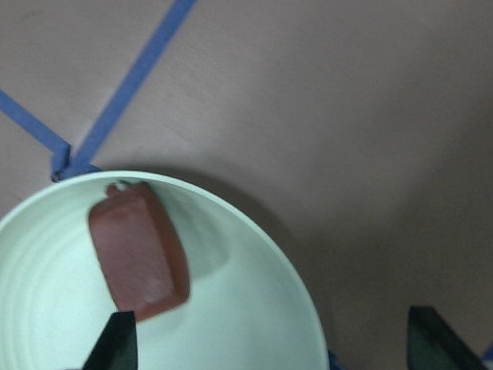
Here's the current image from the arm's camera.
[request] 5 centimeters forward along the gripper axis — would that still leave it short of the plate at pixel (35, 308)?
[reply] Yes.
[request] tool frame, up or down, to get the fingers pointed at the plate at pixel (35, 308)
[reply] Down.
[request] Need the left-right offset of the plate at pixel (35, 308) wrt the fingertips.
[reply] Left: 122 millimeters.
